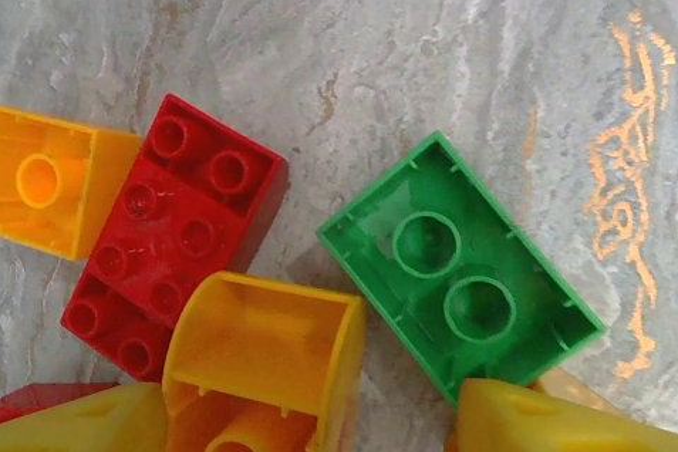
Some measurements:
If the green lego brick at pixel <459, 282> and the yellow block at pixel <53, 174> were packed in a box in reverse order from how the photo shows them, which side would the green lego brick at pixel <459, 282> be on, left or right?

Left

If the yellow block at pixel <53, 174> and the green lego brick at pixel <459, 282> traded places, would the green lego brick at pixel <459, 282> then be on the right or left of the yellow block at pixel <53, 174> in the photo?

Left

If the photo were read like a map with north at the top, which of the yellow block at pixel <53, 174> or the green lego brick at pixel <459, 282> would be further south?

The green lego brick

